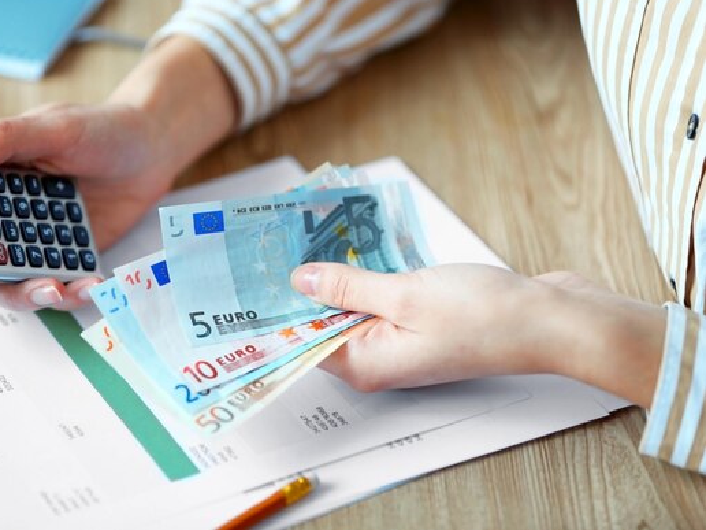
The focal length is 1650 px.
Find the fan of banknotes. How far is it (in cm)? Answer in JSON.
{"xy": [244, 295], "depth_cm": 73.2}
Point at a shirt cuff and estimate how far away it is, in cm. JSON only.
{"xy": [237, 52], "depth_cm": 87.4}
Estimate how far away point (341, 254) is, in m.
0.754
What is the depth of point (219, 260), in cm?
73.7
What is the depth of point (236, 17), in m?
0.876
